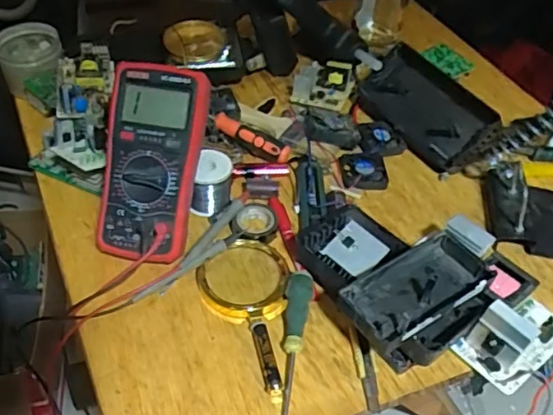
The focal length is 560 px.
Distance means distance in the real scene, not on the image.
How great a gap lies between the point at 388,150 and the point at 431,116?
7.4cm

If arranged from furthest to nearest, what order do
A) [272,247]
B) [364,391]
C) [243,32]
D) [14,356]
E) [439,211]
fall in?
1. [14,356]
2. [243,32]
3. [439,211]
4. [272,247]
5. [364,391]

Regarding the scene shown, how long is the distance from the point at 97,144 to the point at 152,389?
0.963 feet

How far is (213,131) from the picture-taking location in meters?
0.685

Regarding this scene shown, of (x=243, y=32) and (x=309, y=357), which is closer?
(x=309, y=357)

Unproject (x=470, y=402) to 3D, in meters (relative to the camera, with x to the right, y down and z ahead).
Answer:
(0.361, 0.366, 1.050)

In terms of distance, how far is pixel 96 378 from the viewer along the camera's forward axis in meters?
0.470

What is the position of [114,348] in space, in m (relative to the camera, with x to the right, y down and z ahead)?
(-0.147, 0.128, 0.489)

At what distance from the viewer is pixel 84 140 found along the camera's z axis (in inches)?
24.77

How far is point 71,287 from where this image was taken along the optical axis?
1.759ft

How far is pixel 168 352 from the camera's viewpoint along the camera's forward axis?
494mm

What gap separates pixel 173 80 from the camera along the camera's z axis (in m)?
0.540

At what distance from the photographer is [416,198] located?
26.46 inches

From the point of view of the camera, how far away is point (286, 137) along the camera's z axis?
2.301 feet

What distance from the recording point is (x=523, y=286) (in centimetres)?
52.5

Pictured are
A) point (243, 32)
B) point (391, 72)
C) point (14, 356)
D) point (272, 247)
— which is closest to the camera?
point (272, 247)

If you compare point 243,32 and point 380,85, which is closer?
point 380,85

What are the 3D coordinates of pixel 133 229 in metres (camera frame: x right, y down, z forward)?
(-0.139, 0.022, 0.540)

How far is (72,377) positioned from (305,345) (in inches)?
25.75

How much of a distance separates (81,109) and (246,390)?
0.386 meters

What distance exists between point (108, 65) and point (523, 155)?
519 millimetres

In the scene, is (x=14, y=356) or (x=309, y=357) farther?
(x=14, y=356)

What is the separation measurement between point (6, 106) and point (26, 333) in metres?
0.439
